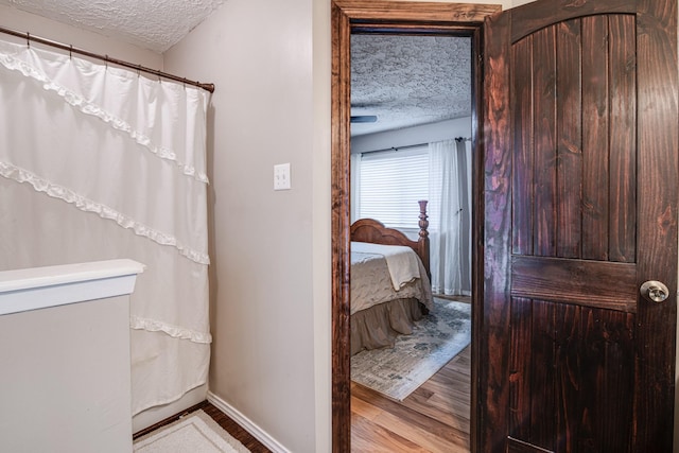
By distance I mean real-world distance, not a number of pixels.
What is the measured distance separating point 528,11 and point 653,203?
877 millimetres

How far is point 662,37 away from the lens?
110cm

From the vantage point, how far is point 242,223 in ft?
5.55

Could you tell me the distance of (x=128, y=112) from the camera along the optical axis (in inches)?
63.2

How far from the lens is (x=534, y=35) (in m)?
1.28

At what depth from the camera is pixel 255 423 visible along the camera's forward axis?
1.65 m

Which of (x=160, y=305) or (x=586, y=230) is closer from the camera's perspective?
(x=586, y=230)

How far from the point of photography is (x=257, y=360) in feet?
5.35

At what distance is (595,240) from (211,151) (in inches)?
76.2

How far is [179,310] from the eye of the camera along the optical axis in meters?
1.77

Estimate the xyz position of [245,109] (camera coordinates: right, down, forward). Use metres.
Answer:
(-0.48, -0.60, 1.64)

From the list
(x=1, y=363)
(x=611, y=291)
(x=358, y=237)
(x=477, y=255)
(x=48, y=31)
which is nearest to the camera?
(x=1, y=363)

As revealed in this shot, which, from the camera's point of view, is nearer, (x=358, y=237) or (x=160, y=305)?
(x=160, y=305)

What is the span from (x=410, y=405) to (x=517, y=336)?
90 centimetres

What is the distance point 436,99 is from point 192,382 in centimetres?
356

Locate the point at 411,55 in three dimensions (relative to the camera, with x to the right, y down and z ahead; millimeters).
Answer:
(586, -1397, 2605)

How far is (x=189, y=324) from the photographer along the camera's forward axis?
5.90ft

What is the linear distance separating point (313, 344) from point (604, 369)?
1.11 metres

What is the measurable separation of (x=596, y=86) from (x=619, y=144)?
0.23 meters

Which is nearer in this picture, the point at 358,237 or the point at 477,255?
the point at 477,255

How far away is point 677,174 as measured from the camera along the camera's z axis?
3.57 ft

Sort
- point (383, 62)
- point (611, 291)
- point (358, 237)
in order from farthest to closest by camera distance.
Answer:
point (358, 237) → point (383, 62) → point (611, 291)

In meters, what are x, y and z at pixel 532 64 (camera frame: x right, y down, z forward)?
(0.78, -0.66, 1.29)
